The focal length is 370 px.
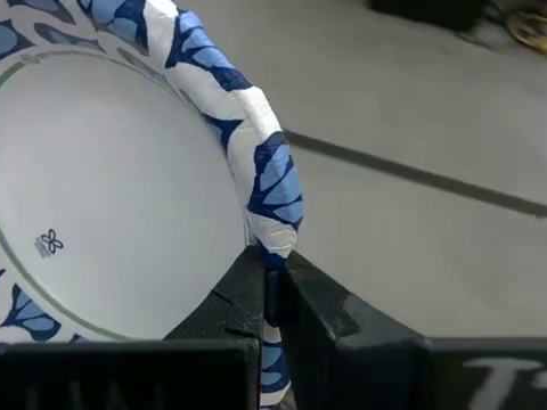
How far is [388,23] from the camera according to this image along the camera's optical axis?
220.3 centimetres

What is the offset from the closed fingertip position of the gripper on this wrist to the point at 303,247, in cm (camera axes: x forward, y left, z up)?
(136.1, -11.3, -14.9)

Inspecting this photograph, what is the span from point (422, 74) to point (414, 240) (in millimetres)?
982

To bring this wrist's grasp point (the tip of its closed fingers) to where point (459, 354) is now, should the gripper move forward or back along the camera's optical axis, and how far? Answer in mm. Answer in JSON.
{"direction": "back", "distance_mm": 72}

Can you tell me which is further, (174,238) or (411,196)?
(411,196)

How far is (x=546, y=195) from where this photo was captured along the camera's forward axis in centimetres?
171.5

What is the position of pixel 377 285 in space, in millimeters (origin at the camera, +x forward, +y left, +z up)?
(1429, -386, -301)

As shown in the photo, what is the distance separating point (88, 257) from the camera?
17.1cm

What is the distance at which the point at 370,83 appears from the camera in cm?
195.0

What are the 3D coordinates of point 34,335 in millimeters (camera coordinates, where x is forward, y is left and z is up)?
(160, 109, -60)

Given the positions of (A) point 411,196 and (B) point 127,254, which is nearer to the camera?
(B) point 127,254

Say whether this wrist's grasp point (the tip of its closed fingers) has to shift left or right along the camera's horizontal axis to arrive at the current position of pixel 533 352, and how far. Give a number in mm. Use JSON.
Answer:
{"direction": "right", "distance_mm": 24}

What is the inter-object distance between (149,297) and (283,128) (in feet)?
5.393

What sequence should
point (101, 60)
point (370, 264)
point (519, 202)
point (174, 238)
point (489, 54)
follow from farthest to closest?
point (489, 54) > point (519, 202) > point (370, 264) > point (174, 238) > point (101, 60)

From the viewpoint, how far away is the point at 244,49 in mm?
1997

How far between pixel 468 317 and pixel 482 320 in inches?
1.96

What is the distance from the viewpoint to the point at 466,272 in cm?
149.4

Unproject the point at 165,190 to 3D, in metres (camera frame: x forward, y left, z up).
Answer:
(0.154, 0.046, 0.006)

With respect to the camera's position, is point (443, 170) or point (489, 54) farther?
point (489, 54)

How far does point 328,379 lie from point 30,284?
163 millimetres

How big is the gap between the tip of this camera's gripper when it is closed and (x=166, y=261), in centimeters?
7.2

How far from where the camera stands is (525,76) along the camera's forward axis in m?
2.079

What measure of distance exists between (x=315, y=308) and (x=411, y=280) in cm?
149.9

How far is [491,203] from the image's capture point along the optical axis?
166.7 cm

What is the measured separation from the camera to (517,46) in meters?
2.202

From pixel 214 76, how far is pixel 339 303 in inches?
2.49

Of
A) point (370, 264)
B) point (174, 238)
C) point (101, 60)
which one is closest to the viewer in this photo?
point (101, 60)
